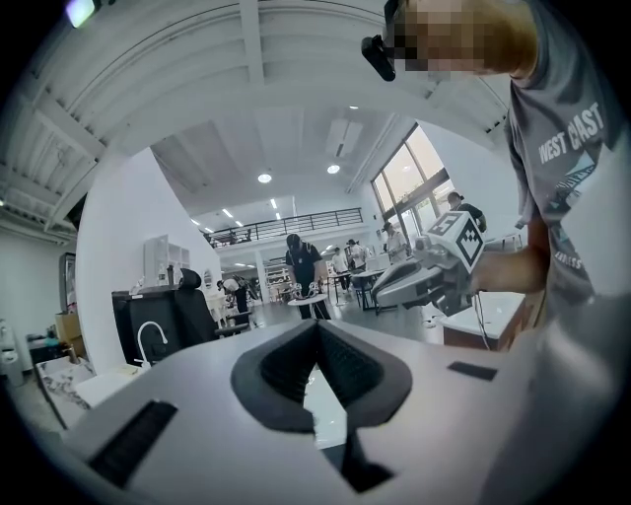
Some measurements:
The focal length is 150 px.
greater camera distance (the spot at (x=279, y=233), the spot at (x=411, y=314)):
The spot at (x=279, y=233)
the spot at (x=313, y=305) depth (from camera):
2.0 metres
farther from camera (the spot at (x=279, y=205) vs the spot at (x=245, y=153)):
The spot at (x=279, y=205)
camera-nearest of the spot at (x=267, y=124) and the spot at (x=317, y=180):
The spot at (x=267, y=124)
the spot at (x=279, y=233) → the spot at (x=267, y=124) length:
4.4 metres
